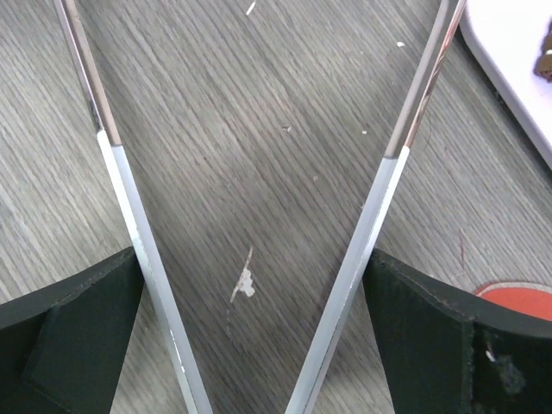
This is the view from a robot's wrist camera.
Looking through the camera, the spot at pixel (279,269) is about 15.5 cm away.
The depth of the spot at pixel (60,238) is 14.8 cm.
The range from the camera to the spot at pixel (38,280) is 14.5 cm.
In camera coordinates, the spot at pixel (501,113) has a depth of 17.3 cm.
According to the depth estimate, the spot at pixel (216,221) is 15.5 cm from the camera.
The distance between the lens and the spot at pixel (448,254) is 16.2 cm.
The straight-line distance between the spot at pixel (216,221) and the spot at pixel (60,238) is 6.4 cm.
